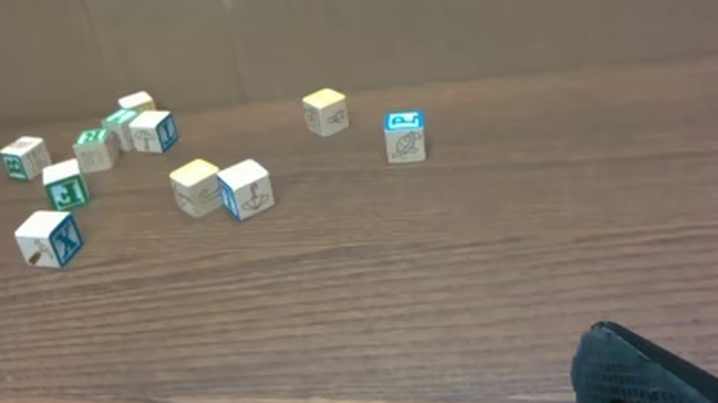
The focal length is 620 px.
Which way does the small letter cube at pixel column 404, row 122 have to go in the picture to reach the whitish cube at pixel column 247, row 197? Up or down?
down
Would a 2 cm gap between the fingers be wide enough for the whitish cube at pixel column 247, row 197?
no
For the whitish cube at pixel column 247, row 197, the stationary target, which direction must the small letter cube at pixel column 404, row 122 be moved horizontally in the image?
left
